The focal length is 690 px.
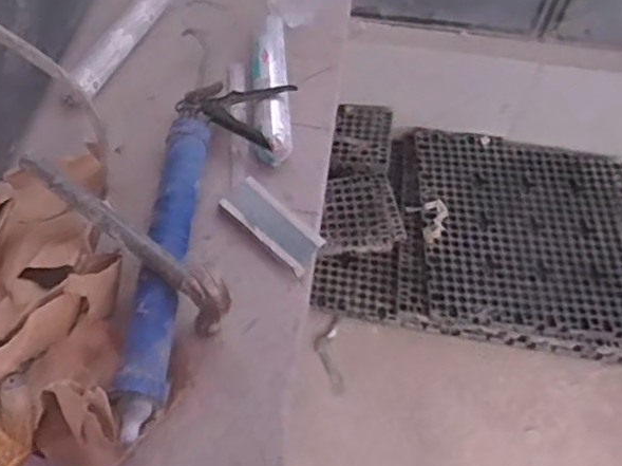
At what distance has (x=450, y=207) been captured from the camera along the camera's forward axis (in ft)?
5.925

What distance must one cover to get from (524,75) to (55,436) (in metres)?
1.461

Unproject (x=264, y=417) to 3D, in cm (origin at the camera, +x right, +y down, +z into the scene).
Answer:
(-5.6, 20.0, 80.3)

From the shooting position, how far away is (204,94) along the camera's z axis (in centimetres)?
98.4

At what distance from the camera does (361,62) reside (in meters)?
1.802

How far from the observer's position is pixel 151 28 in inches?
42.96

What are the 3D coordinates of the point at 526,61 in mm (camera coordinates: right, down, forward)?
(521, -429, 1765)

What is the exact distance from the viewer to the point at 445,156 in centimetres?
188.6

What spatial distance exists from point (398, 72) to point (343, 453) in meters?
0.928

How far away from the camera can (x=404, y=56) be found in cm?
178.8

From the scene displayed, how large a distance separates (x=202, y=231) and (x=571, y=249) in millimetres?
1167

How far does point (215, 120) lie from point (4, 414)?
0.462m

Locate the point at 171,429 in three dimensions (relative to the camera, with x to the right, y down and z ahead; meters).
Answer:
(-0.156, 0.212, 0.780)

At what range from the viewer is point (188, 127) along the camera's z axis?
91.5 cm

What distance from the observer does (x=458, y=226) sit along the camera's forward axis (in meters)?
1.784

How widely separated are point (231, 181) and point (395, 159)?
1032 millimetres

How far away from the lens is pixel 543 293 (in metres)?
1.710
